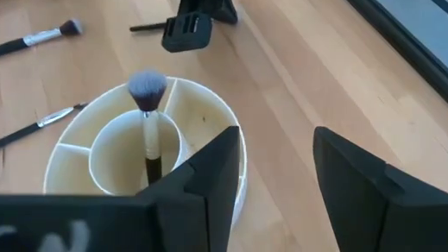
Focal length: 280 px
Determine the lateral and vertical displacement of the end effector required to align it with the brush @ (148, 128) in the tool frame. left: 83 mm / down: 33 mm
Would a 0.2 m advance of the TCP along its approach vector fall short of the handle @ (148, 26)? yes
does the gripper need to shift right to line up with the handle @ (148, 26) no
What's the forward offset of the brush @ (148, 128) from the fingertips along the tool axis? 79 mm
